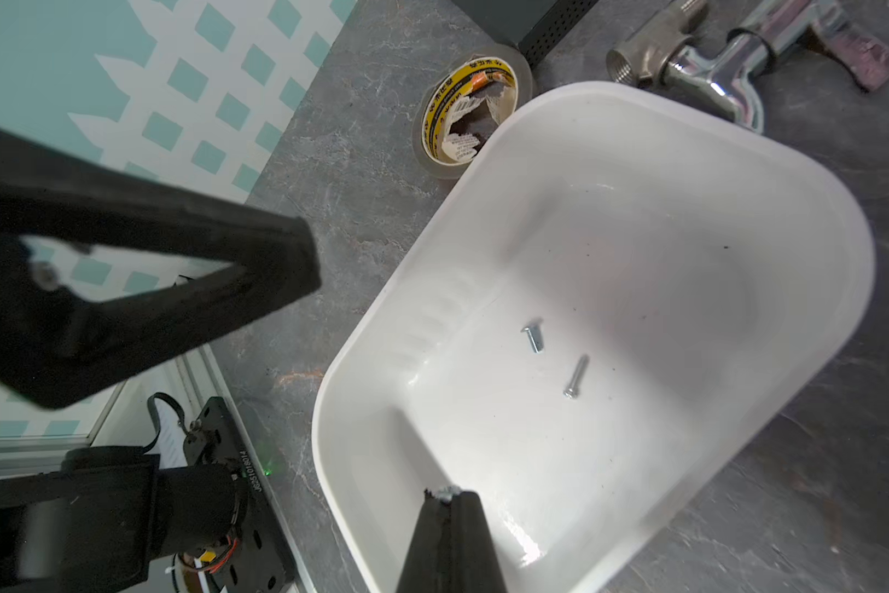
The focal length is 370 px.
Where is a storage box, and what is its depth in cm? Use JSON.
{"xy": [864, 256], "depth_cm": 11.5}
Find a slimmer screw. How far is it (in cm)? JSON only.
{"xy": [575, 376], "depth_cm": 21.0}
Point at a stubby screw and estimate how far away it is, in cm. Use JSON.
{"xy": [533, 338], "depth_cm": 22.6}
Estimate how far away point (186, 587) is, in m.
0.353
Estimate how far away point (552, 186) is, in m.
0.240
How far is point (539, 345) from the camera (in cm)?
22.6
